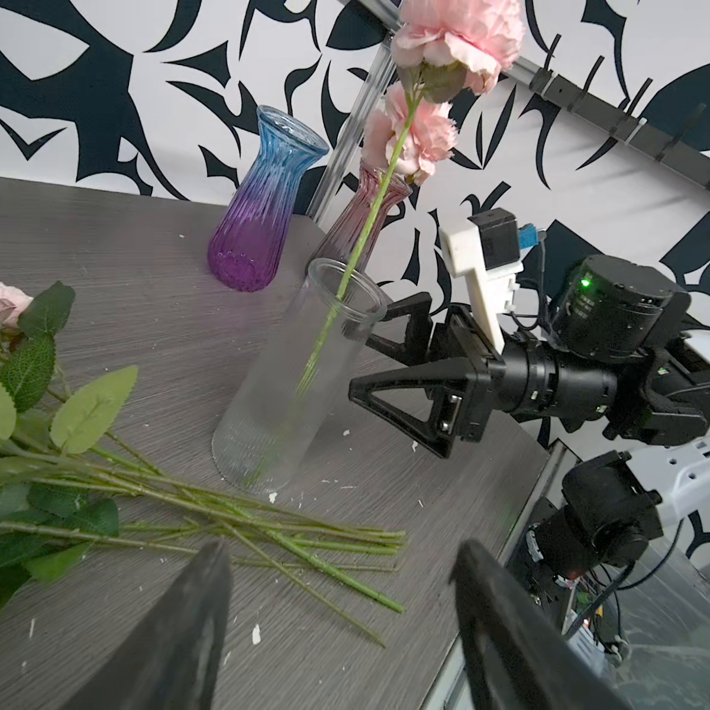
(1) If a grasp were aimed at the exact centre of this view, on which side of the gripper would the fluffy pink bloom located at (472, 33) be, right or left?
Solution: right
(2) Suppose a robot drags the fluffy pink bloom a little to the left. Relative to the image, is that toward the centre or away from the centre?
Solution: toward the centre
